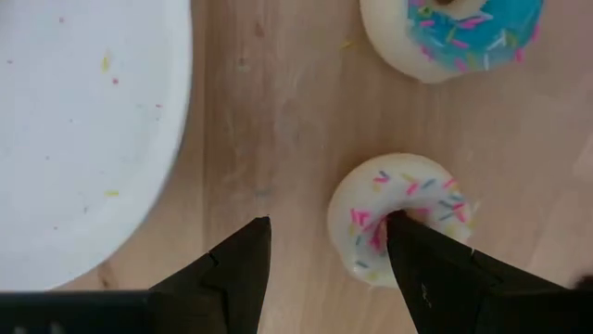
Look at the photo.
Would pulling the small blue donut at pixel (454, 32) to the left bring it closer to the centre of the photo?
yes
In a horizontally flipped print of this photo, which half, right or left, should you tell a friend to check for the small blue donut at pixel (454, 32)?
left
